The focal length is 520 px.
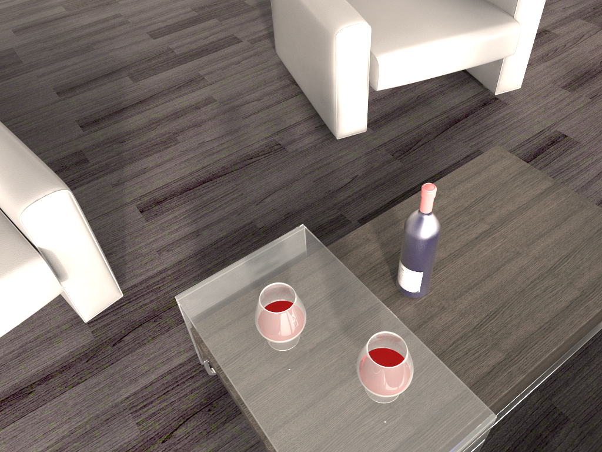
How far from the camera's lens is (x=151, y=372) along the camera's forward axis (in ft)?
5.08

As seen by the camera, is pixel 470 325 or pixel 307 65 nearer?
pixel 470 325

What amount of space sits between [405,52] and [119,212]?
1.27 meters

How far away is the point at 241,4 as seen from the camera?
329cm

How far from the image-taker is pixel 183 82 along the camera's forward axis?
2673 millimetres

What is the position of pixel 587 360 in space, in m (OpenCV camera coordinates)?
(0.83, 0.45, 1.50)

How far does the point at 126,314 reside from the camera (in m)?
1.70

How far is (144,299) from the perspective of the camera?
174 cm

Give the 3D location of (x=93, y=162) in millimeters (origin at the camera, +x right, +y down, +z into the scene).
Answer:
(-901, -187, 2258)

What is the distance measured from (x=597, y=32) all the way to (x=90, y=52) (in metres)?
2.80

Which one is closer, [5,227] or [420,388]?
[420,388]

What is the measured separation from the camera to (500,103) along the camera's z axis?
7.89 feet

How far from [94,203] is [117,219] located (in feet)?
0.49

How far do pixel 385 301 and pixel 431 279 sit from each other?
0.15m

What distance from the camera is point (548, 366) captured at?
1358mm

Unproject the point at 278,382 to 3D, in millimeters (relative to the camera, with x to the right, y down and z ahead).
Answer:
(-48, 386, 1136)

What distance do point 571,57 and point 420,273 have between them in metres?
1.95

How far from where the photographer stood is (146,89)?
104 inches

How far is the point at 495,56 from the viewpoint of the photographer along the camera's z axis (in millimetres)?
2135

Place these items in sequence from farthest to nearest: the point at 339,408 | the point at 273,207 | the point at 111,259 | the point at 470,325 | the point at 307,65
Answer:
the point at 307,65 > the point at 273,207 > the point at 111,259 > the point at 470,325 > the point at 339,408

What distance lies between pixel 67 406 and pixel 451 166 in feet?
5.26

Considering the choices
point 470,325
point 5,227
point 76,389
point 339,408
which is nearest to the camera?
point 339,408

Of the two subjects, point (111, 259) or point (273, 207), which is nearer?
point (111, 259)
